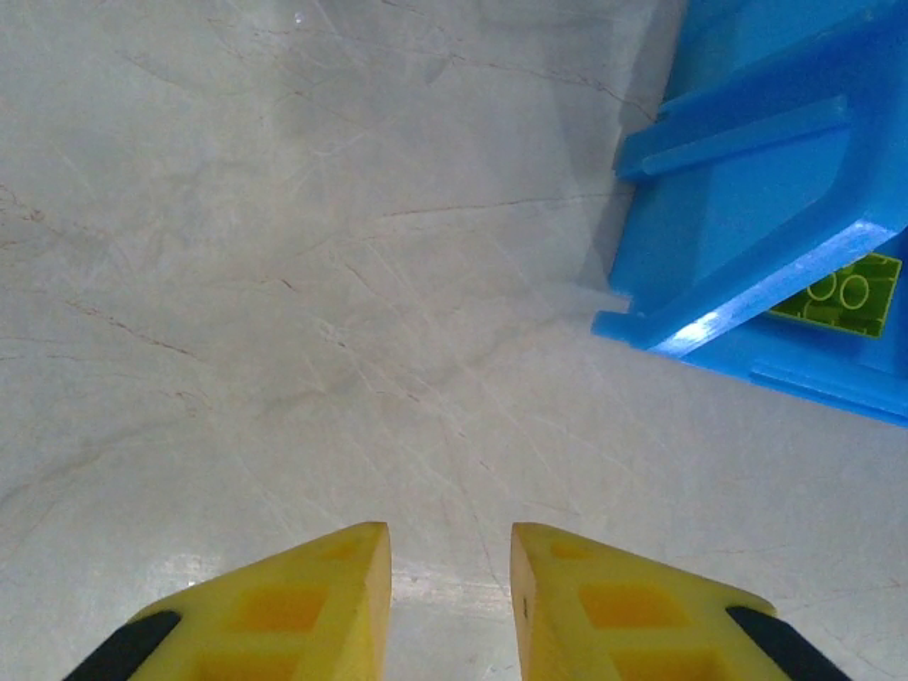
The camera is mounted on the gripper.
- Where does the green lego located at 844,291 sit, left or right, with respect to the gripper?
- right
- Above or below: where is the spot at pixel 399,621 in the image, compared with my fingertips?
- below
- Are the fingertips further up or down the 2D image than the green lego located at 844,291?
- down
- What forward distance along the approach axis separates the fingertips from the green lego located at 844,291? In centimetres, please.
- 13.4 cm
